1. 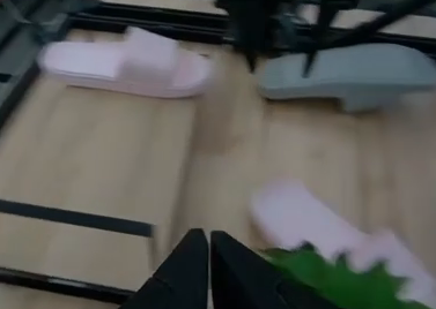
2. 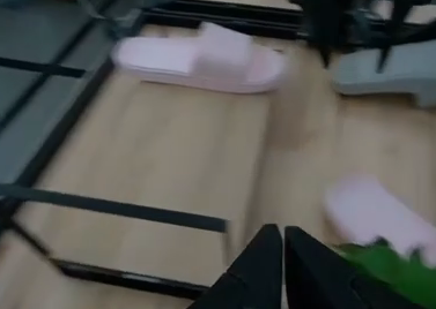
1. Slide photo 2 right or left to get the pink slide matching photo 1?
left
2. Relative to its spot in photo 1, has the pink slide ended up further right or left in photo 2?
right
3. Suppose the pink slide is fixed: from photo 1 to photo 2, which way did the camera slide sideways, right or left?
left
